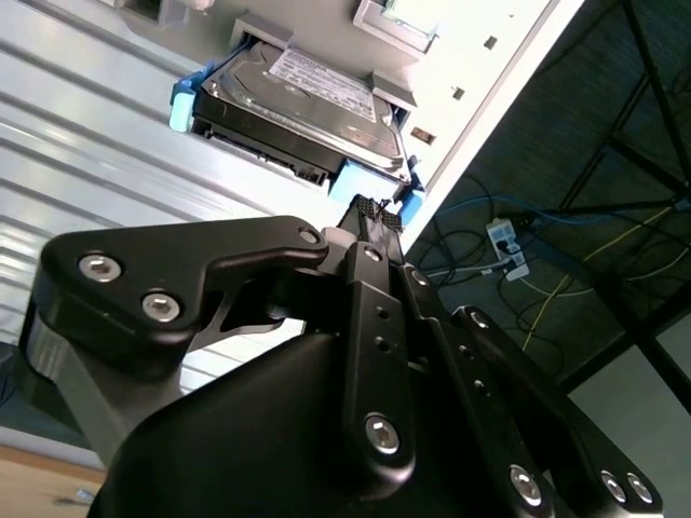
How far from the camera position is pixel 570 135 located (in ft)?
3.66

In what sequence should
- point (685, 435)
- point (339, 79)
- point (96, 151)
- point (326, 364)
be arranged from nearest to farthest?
1. point (326, 364)
2. point (339, 79)
3. point (96, 151)
4. point (685, 435)

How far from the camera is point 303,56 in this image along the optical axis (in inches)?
10.88

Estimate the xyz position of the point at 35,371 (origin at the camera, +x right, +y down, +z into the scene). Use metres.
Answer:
(-0.056, 0.021, 0.077)

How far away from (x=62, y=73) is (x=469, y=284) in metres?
1.27

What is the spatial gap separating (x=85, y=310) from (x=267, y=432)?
3.4cm

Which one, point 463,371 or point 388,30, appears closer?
point 463,371

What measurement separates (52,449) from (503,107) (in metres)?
1.14

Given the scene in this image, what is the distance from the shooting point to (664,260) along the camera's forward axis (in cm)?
131.3

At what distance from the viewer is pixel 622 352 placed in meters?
1.46

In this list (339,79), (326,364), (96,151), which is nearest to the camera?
(326,364)

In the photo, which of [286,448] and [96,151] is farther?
[96,151]

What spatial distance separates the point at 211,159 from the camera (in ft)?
1.15

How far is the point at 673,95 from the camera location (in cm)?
105.3

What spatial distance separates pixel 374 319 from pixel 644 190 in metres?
1.39

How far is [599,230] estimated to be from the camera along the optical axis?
1261 mm

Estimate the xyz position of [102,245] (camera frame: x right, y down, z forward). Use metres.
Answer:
(-0.043, -0.002, 0.076)

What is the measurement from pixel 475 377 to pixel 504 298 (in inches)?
56.56

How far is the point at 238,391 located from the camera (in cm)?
6.8

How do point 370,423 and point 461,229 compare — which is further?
point 461,229

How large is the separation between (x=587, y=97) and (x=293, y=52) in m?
1.06

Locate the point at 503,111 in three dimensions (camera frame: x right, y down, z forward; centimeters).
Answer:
(12.2, -11.1, 32.4)

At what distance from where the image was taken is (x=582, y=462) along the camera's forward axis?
8.4 cm
